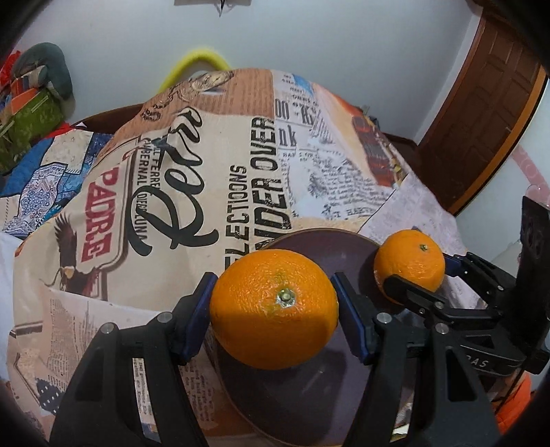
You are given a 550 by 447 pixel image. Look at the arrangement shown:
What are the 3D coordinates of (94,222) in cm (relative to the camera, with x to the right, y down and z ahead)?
(-18.8, 0.1, 15.9)

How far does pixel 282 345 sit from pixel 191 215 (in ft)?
0.569

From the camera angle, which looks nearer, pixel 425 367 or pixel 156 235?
pixel 425 367

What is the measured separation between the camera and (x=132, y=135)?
1.053ft

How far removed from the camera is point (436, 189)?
1.606 metres

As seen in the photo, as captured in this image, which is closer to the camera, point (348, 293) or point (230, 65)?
point (348, 293)

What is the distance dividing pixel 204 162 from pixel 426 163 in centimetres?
225.3

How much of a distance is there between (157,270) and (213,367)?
90 millimetres

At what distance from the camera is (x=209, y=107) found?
328 millimetres

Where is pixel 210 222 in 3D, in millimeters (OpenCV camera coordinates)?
(-66, 1, 208)

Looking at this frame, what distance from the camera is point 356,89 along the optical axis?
4.204ft

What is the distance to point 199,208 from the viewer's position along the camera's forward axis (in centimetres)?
22.3

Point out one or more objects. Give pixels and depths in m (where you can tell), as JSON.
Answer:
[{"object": "dark brown plate", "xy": [320, 241], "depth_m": 0.188}, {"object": "newspaper-print blanket", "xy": [206, 172], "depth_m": 0.266}, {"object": "wooden door", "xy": [481, 120]}]

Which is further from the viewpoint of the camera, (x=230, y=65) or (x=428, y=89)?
(x=428, y=89)

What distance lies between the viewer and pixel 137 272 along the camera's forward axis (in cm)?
14.3

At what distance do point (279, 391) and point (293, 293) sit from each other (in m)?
0.100

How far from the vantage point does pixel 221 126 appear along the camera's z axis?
0.319 metres

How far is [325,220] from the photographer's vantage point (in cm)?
23.9
